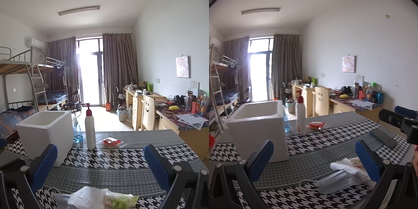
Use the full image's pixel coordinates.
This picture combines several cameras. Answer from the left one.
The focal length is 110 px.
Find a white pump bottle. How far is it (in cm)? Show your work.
Position in the image: (90, 128)
Endpoints: (86, 103), (92, 150)
Span in the image = sqrt((92 - 86)^2 + (150 - 103)^2) = 47 px
Physical span: about 19.8 cm
Distance = focal length * physical span / span in the image = 110 * 19.8 / 47 = 46.3 cm
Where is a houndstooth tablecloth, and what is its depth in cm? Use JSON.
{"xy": [118, 158], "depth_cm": 39.4}
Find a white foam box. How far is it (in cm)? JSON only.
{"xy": [46, 128], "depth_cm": 29.5}
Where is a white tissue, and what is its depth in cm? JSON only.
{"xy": [85, 200], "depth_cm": 17.9}
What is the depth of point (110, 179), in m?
0.300
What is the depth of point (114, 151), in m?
0.438
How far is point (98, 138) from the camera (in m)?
0.553
